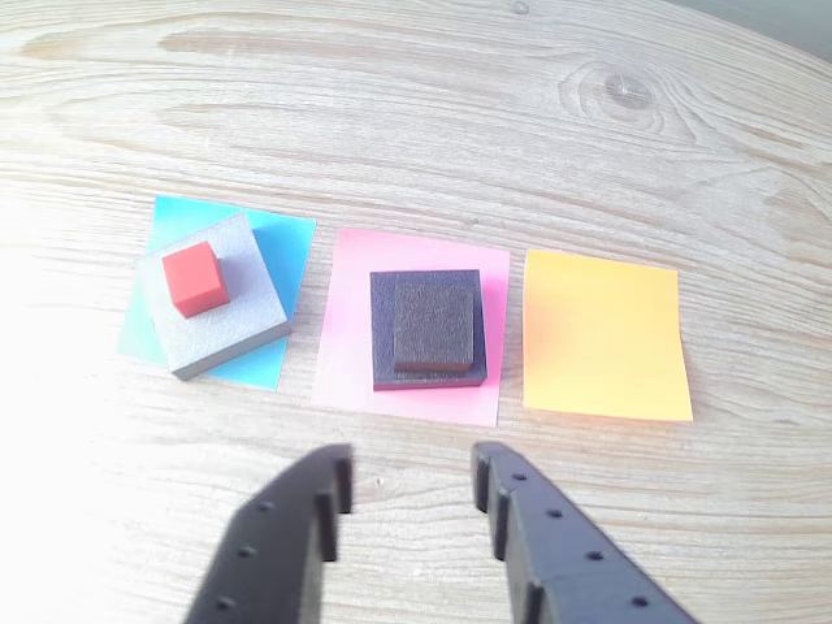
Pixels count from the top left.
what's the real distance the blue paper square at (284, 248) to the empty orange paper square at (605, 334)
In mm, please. 203 millimeters
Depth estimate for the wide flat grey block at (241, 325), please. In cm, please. 31.7 centimeters
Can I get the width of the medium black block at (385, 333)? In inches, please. 2.4 inches
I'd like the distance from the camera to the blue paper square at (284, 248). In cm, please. 36.1 centimeters
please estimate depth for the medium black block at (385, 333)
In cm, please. 31.9 centimeters
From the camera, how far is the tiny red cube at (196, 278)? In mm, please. 306 millimeters
